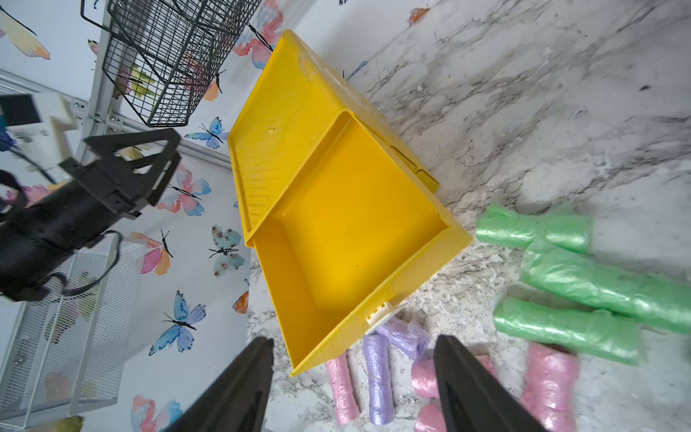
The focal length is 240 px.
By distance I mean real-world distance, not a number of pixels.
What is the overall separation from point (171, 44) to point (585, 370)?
741 millimetres

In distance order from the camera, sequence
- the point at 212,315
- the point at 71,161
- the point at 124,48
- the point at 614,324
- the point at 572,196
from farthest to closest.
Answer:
the point at 212,315 > the point at 124,48 > the point at 572,196 > the point at 71,161 > the point at 614,324

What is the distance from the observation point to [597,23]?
284 mm

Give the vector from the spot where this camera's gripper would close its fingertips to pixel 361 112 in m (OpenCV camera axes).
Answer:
(0.014, -0.151, 0.159)

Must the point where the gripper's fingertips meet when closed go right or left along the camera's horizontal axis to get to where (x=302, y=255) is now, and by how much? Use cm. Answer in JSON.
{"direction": "left", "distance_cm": 5.8}

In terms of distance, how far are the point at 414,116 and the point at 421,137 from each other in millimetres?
46

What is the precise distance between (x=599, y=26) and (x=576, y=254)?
0.256 m

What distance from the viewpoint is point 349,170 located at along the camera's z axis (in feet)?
0.927

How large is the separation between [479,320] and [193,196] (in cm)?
78.0

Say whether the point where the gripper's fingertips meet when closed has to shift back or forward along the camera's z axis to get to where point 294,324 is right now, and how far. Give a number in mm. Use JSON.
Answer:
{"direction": "forward", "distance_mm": 154}

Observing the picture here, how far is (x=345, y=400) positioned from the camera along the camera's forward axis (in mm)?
383

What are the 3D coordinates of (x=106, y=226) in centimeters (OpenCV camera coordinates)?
(-26.6, 1.3, 26.7)

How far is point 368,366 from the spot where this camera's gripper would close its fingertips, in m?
0.312

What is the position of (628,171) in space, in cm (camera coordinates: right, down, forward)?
(28.7, -4.0, 24.6)

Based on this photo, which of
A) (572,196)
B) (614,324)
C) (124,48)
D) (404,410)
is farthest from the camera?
(124,48)

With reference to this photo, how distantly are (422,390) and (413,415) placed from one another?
6.2cm

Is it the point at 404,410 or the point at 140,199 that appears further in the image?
the point at 404,410

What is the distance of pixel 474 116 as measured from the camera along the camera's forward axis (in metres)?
0.361

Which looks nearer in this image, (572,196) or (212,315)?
(572,196)

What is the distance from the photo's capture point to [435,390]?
0.294m

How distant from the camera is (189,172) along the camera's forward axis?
73.6 centimetres

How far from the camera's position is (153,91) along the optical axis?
1.850ft

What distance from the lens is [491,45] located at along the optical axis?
36.4 centimetres

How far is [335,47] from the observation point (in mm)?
515

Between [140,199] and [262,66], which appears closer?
[140,199]

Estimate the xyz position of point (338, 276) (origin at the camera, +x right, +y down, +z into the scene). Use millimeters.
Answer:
(-9, 65, 272)

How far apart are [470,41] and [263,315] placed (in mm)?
696
